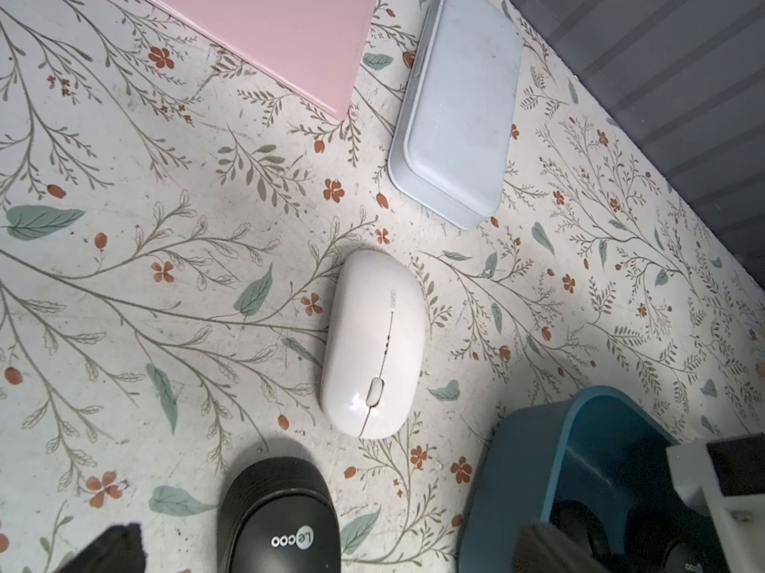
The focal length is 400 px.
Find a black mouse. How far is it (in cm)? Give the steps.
Location: (278, 527)
Opposite edges: (219, 565), (340, 565)
Span in pixels = 340 − 219 = 121 px
True span ≈ 5.7 cm
Depth = focal length × true span ÷ span in pixels = 400 × 5.7 ÷ 121 = 18.8 cm
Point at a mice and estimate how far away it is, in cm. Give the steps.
Location: (377, 326)
Opposite edges: (360, 438), (389, 256)
Span in pixels = √((389 − 360)² + (438 − 256)²) = 184 px
True span ≈ 10.5 cm
Depth = focal length × true span ÷ span in pixels = 400 × 10.5 ÷ 184 = 22.8 cm
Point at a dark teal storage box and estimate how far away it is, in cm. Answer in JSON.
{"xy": [580, 448], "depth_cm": 30.4}
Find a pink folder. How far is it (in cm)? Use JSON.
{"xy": [290, 17], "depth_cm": 28.2}
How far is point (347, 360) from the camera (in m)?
0.223
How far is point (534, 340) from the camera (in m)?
0.323
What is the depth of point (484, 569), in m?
0.222
